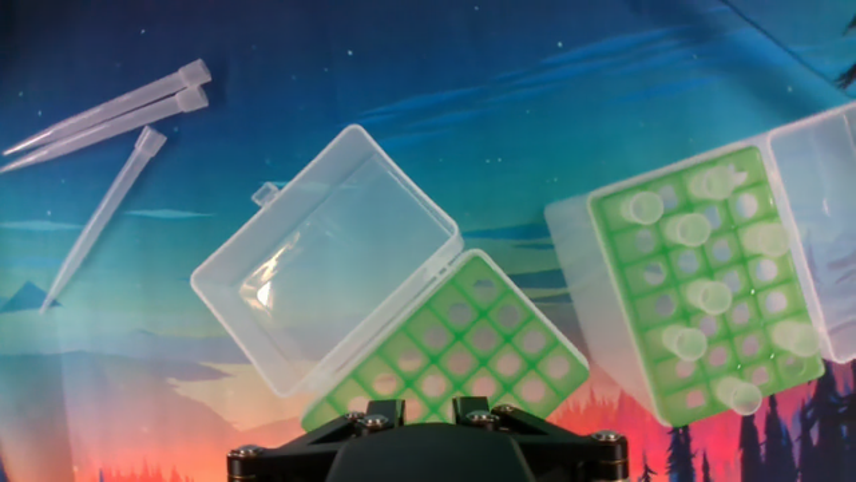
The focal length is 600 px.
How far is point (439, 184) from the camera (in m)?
0.428
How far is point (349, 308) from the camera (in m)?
0.429
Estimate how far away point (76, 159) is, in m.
0.418
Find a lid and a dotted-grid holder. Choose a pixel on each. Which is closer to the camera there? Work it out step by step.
Lid: pixel (349, 241), depth ≈ 42.7 cm
Dotted-grid holder: pixel (658, 265), depth ≈ 29.8 cm
Depths: 29.8 < 42.7
Closer: dotted-grid holder
